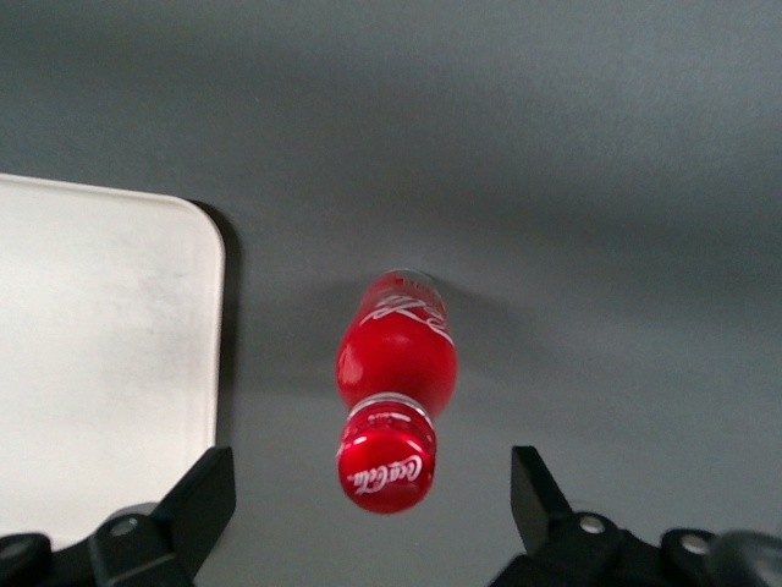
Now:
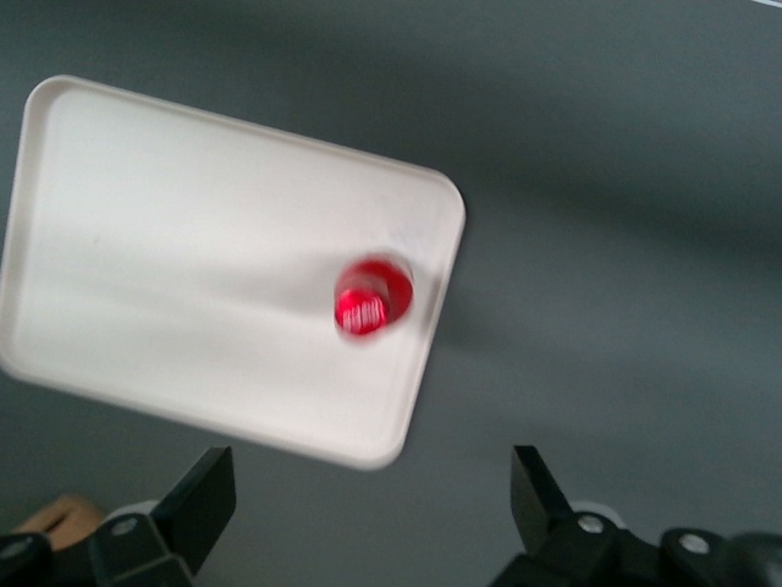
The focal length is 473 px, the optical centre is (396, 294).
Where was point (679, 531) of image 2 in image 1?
on the gripper
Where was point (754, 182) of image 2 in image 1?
[628, 145]
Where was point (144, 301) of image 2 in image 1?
out of view
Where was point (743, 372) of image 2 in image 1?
[644, 401]
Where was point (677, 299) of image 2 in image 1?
[542, 317]
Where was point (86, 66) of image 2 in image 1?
out of view
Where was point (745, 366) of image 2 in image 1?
[646, 393]
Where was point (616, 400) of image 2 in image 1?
[479, 456]
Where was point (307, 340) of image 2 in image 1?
[66, 427]
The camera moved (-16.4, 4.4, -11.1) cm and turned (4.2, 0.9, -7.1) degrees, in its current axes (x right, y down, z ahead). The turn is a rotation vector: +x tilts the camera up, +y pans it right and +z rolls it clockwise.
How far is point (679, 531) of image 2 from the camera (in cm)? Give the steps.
Same point in image 1: it moves with the camera, so can't triangulate
Estimated depth ≈ 9.1 cm
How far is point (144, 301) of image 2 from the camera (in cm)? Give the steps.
Same point in image 1: out of view, so can't triangulate
Estimated depth ≈ 41.9 cm
